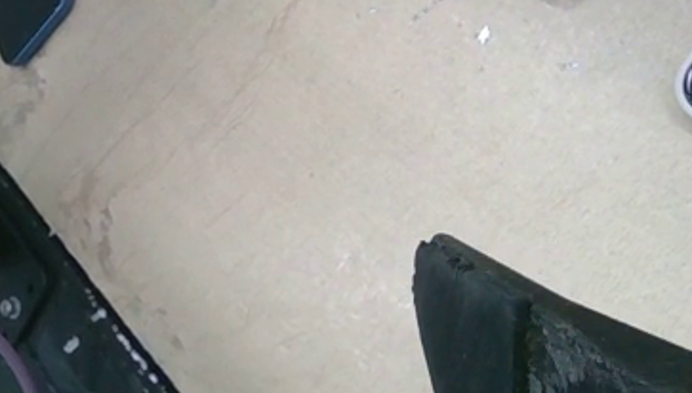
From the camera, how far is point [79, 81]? 18.9 inches
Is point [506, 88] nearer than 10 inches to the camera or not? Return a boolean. false
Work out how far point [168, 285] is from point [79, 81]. 5.6 inches
